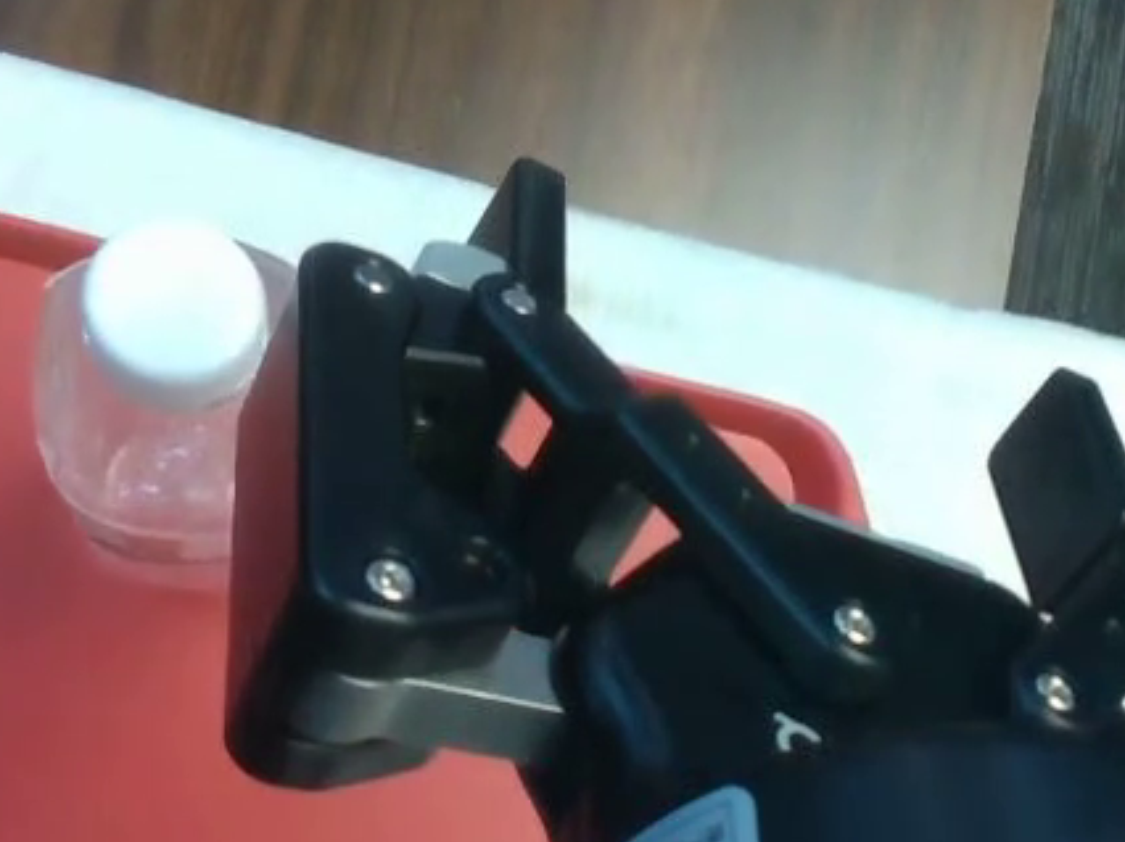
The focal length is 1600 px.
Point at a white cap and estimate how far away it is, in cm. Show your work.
Pixel: (175, 294)
Edge pixels: (163, 223), (186, 407)
Span in the image = √((186 − 163)² + (407 − 223)²) = 185 px
True span ≈ 3.3 cm
Depth = focal length × true span ÷ span in the image = 1600 × 3.3 ÷ 185 = 28.5 cm
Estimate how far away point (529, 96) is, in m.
0.579
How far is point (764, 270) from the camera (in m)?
0.565
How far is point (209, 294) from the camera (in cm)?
28.9
